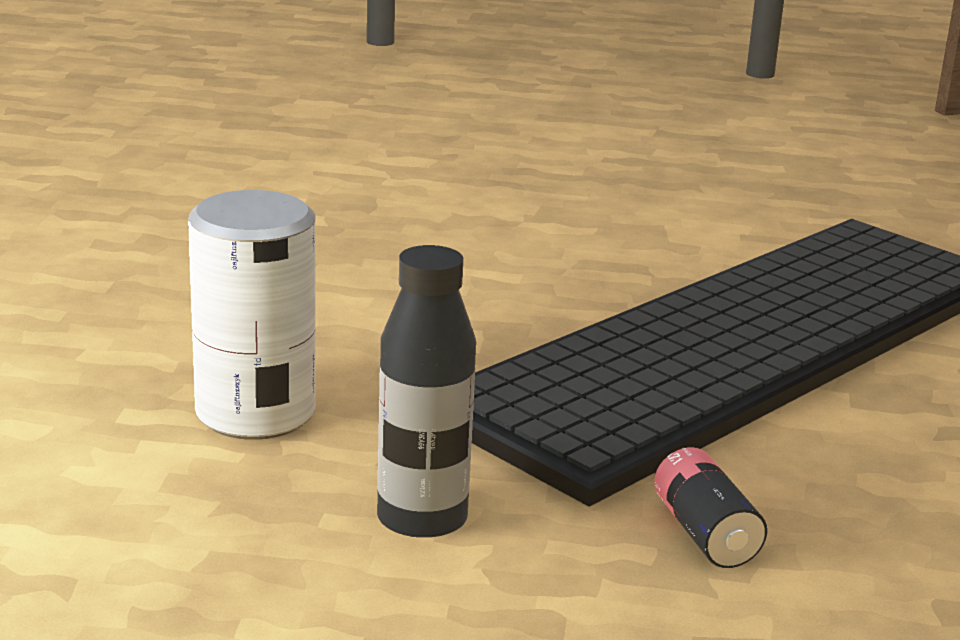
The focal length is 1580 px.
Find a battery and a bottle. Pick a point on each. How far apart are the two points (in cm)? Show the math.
Battery: at (710, 508), depth ≈ 75.3 cm
Bottle: at (426, 398), depth ≈ 73.9 cm
Gap across the image ≈ 14.5 cm
Depth gap = 75.3 - 73.9 = 1.4 cm
Straight-line distance = sqrt(gap across the image^2 + depth gap^2) = sqrt(14.5^2 + 1.4^2) = 14.6 cm
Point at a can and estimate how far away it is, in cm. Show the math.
Position in the image: (253, 312)
Opposite edges: (252, 190), (252, 439)
Apparent span = 439 - 190 = 249 px
True span ≈ 13.3 cm
Distance = focal length * true span / apparent span = 1580 * 13.3 / 249 = 84.4 cm
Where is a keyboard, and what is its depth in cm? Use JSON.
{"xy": [709, 357], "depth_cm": 93.2}
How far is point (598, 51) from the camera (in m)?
1.596
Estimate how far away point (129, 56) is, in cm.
150.4
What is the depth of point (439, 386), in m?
0.737
